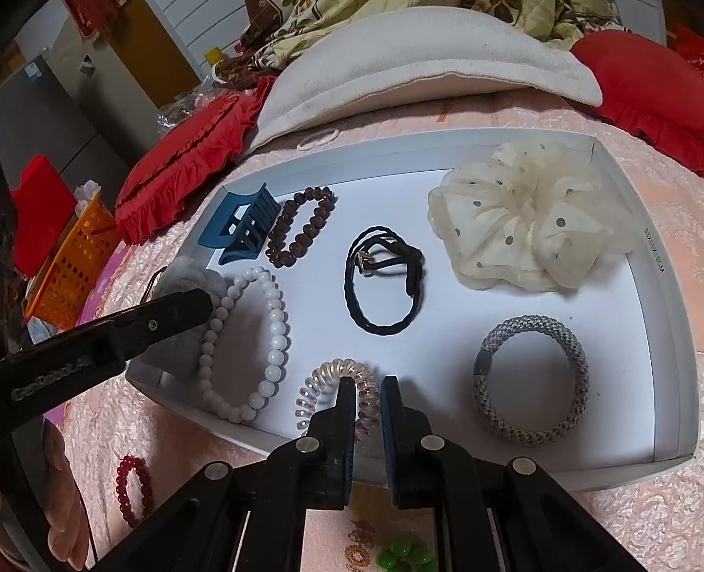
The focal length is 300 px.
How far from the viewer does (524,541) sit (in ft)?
0.121

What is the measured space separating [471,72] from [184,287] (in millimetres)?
298

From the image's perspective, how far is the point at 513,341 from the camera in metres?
0.121

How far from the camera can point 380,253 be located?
0.589ft

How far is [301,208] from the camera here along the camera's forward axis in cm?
24.2

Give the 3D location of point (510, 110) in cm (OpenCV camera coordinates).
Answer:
(15.5, -18.0, 22.7)

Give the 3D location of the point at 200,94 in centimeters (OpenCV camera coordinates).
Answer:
(-50.1, -64.3, 73.2)

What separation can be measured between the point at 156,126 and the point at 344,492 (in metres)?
1.738

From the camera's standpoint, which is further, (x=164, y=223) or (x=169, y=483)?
(x=164, y=223)

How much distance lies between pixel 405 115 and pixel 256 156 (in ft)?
0.599

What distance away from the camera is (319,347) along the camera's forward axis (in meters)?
0.160

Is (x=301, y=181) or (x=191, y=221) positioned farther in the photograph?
(x=191, y=221)

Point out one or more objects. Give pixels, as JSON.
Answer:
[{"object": "clear coil tie", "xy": [335, 393]}, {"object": "grey braided band", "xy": [532, 384]}, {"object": "orange basket", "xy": [76, 264]}, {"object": "black hair tie", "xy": [383, 283]}, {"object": "red bead bracelet", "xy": [136, 484]}, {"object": "white tray", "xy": [657, 307]}]

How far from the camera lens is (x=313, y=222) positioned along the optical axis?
0.214 m

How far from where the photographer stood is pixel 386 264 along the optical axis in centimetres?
16.6

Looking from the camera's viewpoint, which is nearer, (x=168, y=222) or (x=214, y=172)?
(x=214, y=172)

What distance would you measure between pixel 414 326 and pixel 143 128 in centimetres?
177.6

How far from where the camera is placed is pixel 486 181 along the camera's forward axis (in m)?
0.143
